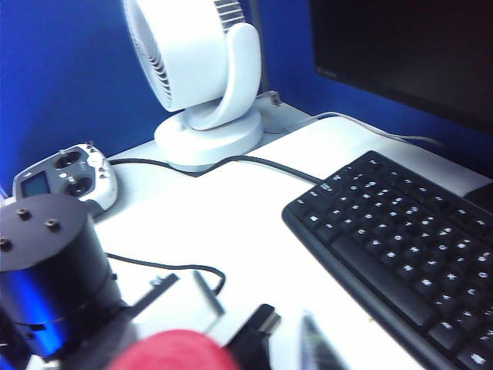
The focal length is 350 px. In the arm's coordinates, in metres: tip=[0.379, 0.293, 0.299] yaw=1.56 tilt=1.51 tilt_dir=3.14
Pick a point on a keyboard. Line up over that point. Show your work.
Keyboard: at (404, 244)
Where the gripper would land: below the image
Error right in the image ≈ 0.130 m
Error up in the image ≈ 0.187 m
Image right, in the arm's axes = (cos(yaw), sin(yaw)) = (cos(1.56), sin(1.56)) = (0.011, 1.000)
Image up, in the arm's axes = (-sin(yaw), cos(yaw)) = (-1.000, 0.011)
Move = error right × image right + error up × image up = 0.130 × (0.011, 1.000) + 0.187 × (-1.000, 0.011) = (-0.186, 0.132) m
Target = tip + move = (0.379, 0.293) + (-0.186, 0.132) = (0.193, 0.425) m
Distance to move = √((-0.186)² + 0.132²) = 0.228 m
Lined up to begin with (within 0.02 m)? 0.228 ≥ 0.02, so no
